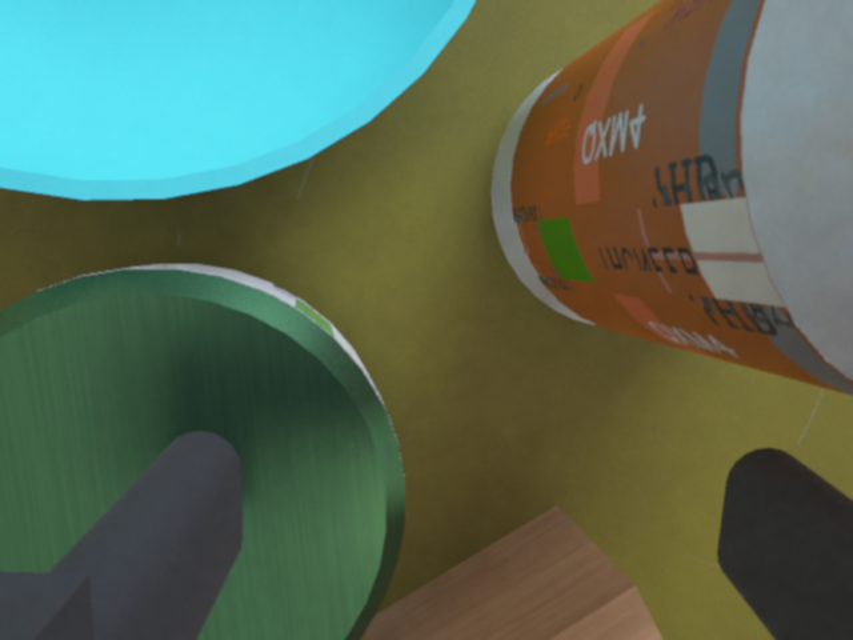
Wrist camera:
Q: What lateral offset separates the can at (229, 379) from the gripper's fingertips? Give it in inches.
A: 1.6 inches left
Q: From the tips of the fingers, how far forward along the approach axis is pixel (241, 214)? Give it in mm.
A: About 50 millimeters
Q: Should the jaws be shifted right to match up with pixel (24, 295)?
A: Nope
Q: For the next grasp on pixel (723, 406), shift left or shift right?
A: Right
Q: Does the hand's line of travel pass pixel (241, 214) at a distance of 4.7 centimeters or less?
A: Nope
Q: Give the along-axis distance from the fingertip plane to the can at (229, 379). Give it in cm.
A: About 1.3 centimeters
